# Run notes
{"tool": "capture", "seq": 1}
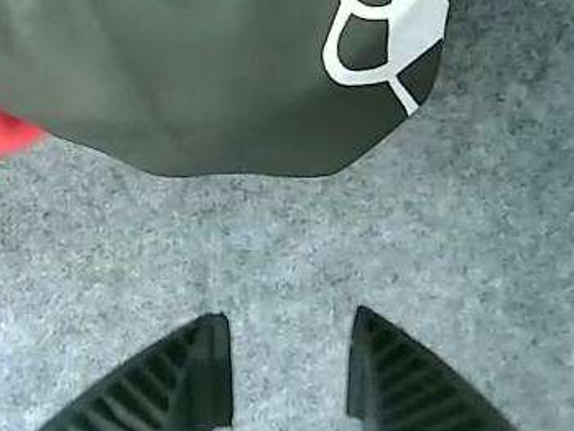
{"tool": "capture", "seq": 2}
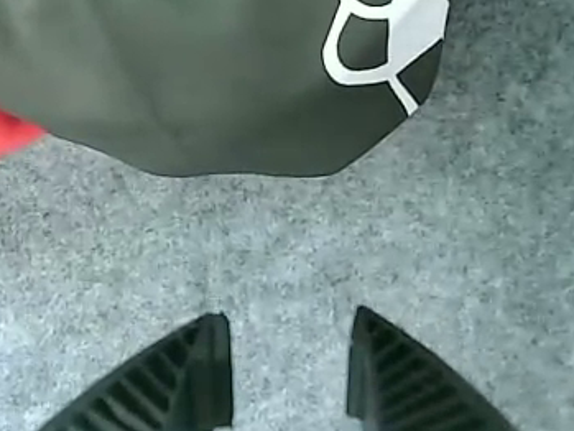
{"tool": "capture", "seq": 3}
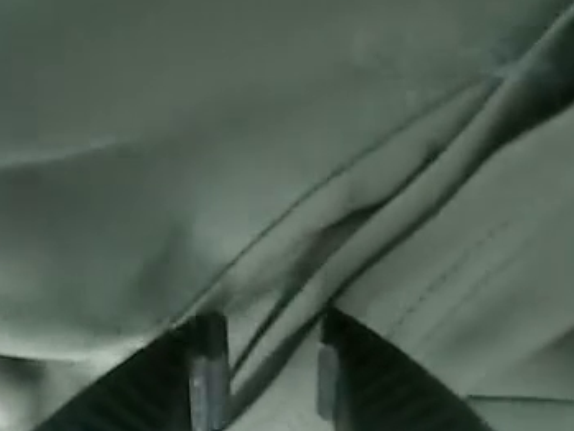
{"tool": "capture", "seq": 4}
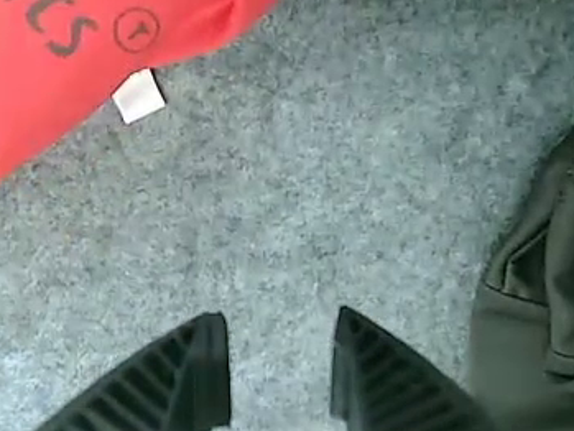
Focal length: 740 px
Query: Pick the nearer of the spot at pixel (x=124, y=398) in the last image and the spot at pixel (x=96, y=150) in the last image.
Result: spot at pixel (x=124, y=398) in the last image
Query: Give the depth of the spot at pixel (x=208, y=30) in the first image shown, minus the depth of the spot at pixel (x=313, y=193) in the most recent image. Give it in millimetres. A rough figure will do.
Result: -62
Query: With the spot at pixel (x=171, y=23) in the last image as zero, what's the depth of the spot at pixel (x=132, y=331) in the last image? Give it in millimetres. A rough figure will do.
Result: 61
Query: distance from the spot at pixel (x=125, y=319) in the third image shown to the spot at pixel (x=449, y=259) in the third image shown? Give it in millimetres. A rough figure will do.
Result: 58
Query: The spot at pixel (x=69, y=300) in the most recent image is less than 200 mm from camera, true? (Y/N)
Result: N
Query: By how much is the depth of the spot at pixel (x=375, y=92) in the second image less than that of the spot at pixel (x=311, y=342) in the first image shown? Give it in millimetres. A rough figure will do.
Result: 42
